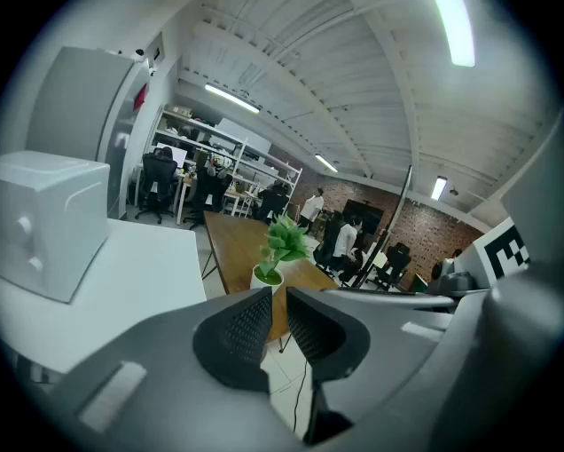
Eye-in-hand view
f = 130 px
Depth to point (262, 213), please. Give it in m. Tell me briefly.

Maybe 2.58 metres.

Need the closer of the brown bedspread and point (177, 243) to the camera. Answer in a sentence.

The camera can't see the brown bedspread from here.

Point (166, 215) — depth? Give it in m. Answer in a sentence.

Its depth is about 1.90 metres.

